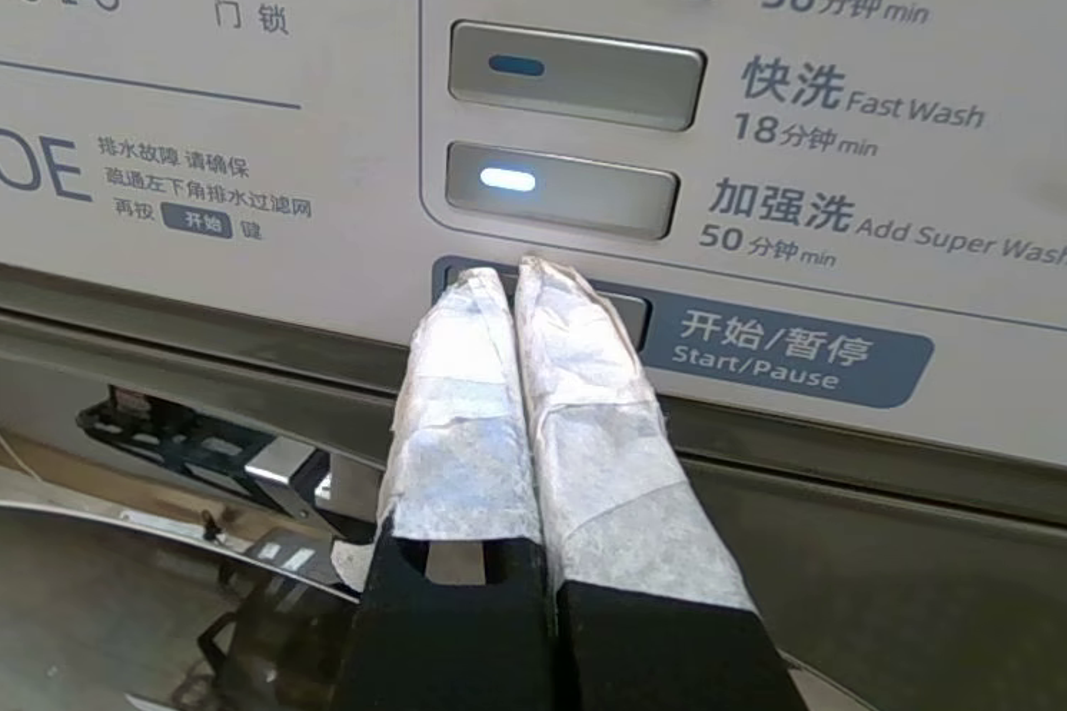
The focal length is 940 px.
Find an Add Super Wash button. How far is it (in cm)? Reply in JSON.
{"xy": [561, 188], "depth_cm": 12.8}
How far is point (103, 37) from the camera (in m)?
0.124
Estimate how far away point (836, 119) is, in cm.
11.5
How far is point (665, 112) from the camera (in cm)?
11.9
